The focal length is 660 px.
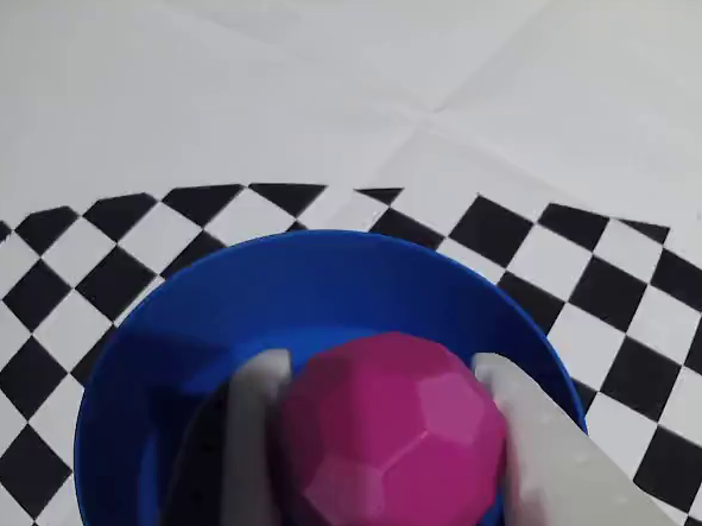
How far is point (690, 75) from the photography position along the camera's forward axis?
9.45 inches

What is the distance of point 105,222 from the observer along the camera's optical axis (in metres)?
0.19

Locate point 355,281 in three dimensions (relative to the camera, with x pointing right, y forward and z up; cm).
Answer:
(0.1, 15.5, -0.4)

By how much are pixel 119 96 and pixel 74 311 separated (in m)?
0.10

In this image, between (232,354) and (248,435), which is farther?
(232,354)

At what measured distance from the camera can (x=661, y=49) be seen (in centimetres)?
25.0

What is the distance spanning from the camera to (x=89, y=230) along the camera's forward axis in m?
0.19

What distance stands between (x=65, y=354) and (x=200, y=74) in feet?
0.40

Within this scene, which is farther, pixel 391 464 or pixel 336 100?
pixel 336 100

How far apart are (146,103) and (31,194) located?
0.184ft

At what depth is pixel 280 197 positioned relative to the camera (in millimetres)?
197

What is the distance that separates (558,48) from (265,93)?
0.396 ft

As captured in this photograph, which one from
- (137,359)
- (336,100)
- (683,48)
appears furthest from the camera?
(683,48)

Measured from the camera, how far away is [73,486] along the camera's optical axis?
143mm

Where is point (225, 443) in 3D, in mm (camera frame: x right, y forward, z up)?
(-18, 86, -25)

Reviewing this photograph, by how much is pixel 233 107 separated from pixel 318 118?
3.2cm

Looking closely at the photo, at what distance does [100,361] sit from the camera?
0.397ft

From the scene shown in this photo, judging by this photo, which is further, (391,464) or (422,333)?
(422,333)

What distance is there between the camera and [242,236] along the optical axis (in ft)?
0.62

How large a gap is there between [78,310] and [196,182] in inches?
2.24

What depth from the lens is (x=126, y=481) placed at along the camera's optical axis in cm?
13.2

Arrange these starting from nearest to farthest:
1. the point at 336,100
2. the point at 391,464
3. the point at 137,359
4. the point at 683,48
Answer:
the point at 391,464 < the point at 137,359 < the point at 336,100 < the point at 683,48

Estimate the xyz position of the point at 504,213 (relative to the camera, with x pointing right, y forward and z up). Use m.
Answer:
(0.046, 0.194, 0.015)
